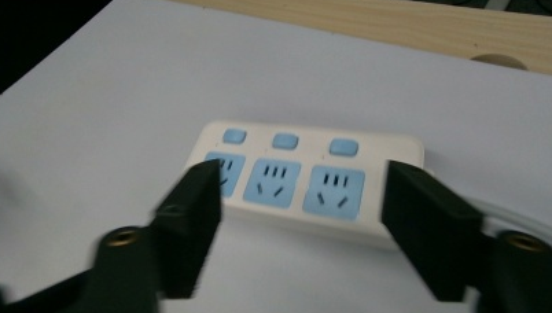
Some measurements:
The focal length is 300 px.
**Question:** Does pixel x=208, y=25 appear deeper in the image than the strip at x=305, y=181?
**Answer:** Yes.

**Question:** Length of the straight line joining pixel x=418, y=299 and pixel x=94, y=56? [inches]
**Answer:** 18.7 inches.

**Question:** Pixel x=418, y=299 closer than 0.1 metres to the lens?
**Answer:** No.

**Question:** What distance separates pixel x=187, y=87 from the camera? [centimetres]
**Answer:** 32.3 centimetres.

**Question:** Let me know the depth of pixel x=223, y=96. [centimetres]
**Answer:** 30.0 centimetres.

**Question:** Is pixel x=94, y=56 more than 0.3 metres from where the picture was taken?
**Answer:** Yes.

